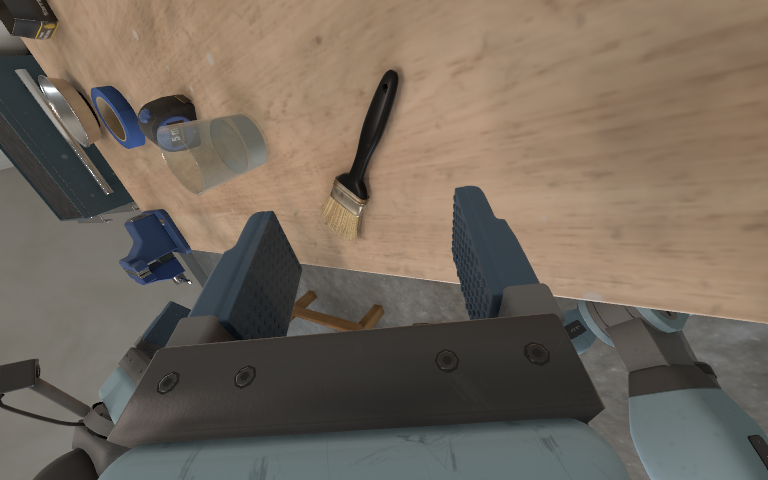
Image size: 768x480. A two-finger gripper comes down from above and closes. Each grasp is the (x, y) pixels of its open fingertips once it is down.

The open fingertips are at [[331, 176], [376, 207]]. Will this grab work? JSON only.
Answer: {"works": true}

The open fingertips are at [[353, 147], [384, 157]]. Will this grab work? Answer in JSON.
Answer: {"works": true}

